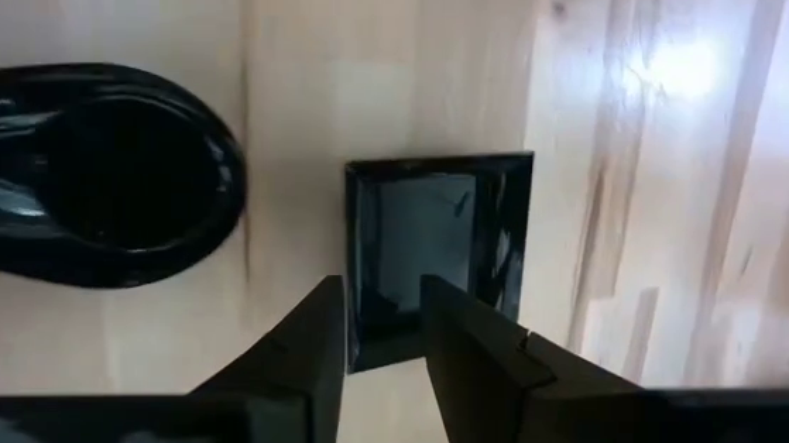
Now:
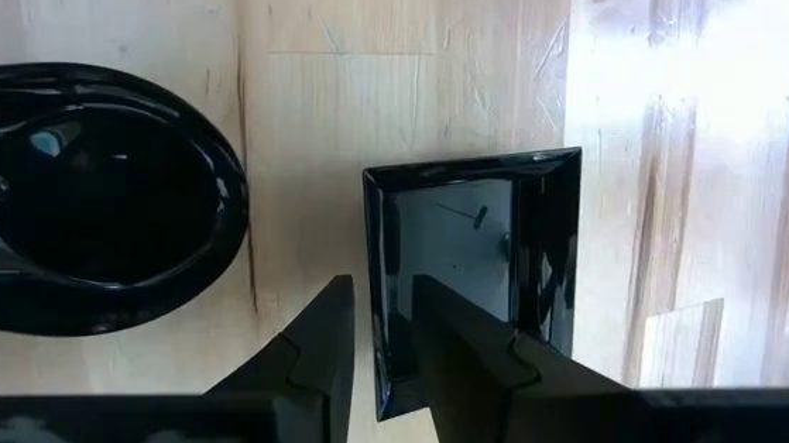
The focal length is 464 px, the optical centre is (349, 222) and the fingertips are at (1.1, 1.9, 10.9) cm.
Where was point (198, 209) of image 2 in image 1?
[203, 191]
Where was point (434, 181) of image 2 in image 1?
[408, 174]
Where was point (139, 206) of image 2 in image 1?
[155, 184]
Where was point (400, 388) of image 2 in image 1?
[368, 347]
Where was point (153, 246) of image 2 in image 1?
[165, 218]
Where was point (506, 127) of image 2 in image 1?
[472, 130]
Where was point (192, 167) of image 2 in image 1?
[202, 154]
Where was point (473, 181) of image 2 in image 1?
[443, 175]
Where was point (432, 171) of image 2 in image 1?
[408, 166]
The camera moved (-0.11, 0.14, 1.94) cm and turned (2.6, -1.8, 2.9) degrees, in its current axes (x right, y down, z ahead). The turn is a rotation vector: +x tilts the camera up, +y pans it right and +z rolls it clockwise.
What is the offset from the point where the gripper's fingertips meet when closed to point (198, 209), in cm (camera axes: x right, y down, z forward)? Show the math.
Match in image 1: (203, 191)
Lens distortion: small
With the camera's turn undone = (203, 191) rotated by (-2.6, 1.8, -2.9) degrees = (218, 219)
Parallax in x = 218 - 198 = 20 px
Pixels from centre = 218 - 349 = -131 px
Depth = (focal length * move right - pixels from centre * move ahead) / parallax = (464 * (-0.11) - (-131) * 1.94) / 20 = (-51.04 - (-254.14)) / 20 = 203.1 / 20 = 10.2 cm
Right of the camera = (x - centre x) * depth / focal length = (198 - 349) * 10.2 / 464 = -3.3 cm
Down from the camera = (y - centre y) * depth / focal length = (209 - 222) * 10.2 / 464 = -0.3 cm
From the fingertips = (right, down, depth) - fingertips = (-3.3, -0.3, 10.2) - (1.1, 1.9, 10.9) = (-4.4, -2.2, -0.7) cm
Would closing now pinch that exact spot? no
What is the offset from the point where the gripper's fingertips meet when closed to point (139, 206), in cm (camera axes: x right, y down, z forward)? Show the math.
Match in image 1: (155, 184)
Lens distortion: small
With the camera's turn undone = (155, 184) rotated by (-2.6, 1.8, -2.9) degrees = (171, 215)
Parallax in x = 171 - 139 = 32 px
Pixels from centre = 171 - 349 = -178 px
Depth = (focal length * move right - pixels from centre * move ahead) / parallax = (464 * (-0.11) - (-178) * 1.94) / 32 = (-51.04 - (-345.32)) / 32 = 294.28 / 32 = 9.2 cm
Right of the camera = (x - centre x) * depth / focal length = (139 - 349) * 9.2 / 464 = -4.2 cm
Down from the camera = (y - centre y) * depth / focal length = (206 - 222) * 9.2 / 464 = -0.3 cm
From the fingertips = (right, down, depth) - fingertips = (-4.2, -0.3, 9.2) - (1.1, 1.9, 10.9) = (-5.3, -2.2, -1.7) cm
Would closing now pinch that exact spot? no
